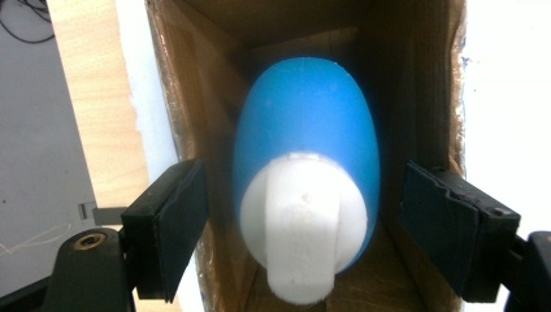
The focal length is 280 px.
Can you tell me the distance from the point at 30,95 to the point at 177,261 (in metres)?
1.359

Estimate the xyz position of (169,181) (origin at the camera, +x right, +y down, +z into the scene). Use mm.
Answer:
(-29, 7, 77)

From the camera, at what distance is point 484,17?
226 mm

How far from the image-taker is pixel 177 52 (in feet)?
0.343

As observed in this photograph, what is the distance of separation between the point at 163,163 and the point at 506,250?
0.288 meters

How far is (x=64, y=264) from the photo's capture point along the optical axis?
5.4cm

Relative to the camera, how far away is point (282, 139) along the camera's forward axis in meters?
0.071

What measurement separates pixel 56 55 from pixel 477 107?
127.5cm

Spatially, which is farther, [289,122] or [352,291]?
[352,291]

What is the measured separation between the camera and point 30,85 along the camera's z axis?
1.048m

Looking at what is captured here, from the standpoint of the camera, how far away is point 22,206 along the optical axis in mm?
1147

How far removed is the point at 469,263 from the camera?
0.065 metres

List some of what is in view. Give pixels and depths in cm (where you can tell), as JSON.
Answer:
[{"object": "blue egg-shaped bottle", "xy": [306, 124], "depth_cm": 7.2}, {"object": "white cap", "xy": [302, 241]}]

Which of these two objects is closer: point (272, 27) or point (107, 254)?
point (107, 254)

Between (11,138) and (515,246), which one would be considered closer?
(515,246)

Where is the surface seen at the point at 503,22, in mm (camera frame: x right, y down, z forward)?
(182, -107, 224)

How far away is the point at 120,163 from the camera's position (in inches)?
12.26

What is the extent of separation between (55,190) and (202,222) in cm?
133.9
